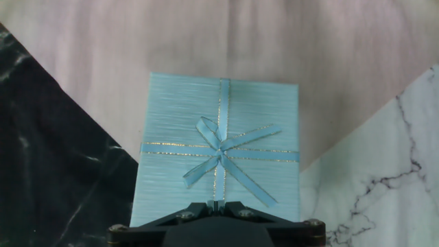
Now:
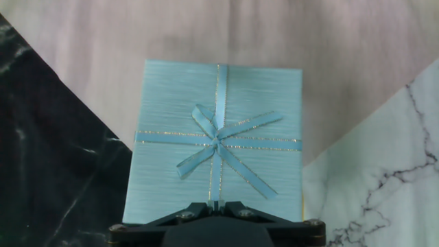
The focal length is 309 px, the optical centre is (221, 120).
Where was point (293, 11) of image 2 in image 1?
[290, 23]
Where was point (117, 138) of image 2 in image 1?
[119, 147]
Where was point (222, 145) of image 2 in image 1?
[226, 156]
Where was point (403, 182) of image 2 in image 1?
[389, 188]
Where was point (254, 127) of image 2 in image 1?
[255, 140]
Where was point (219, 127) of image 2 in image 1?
[223, 139]
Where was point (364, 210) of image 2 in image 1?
[352, 214]
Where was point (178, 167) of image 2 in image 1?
[184, 177]
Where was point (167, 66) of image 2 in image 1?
[172, 80]
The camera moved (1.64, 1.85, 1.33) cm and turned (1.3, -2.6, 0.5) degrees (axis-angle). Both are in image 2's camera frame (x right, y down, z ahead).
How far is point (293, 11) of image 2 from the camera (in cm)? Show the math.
Match in image 1: (290, 23)
Lens distortion: small
With the camera's turn undone = (290, 23) rotated by (-1.3, 2.6, -0.5) degrees = (304, 29)
Disparity in y = 29 - 11 = 18 px
Pixels from centre = 29 - 120 = -91 px
Depth = (focal length · move down - pixels from centre · move ahead) / disparity = (309 · 1.85 - (-91) · 1.33) / 18 = (571.65 - (-121.03)) / 18 = 692.68 / 18 = 38.5 cm
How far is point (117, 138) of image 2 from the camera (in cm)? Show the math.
Match in image 1: (119, 147)
Lens distortion: small
With the camera's turn undone = (119, 147) rotated by (-1.3, 2.6, -0.5) degrees = (134, 154)
Disparity in x = 134 - 117 = 17 px
Pixels from centre = 134 - 221 = -87 px
Depth = (focal length · move right - pixels from centre · move ahead) / disparity = (309 · 1.64 - (-87) · 1.33) / 17 = (506.76 - (-115.71)) / 17 = 622.47 / 17 = 36.6 cm
